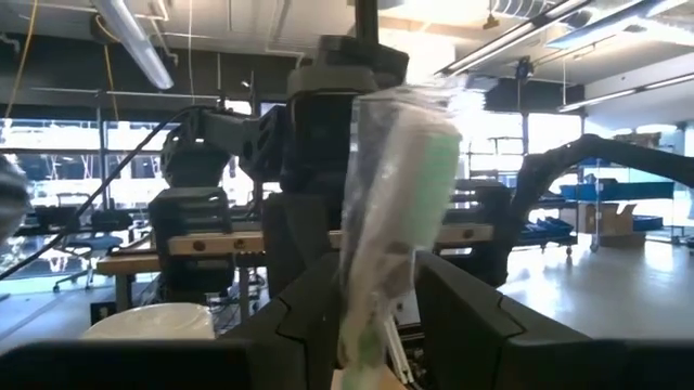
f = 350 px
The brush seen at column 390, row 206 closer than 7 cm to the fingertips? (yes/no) Yes
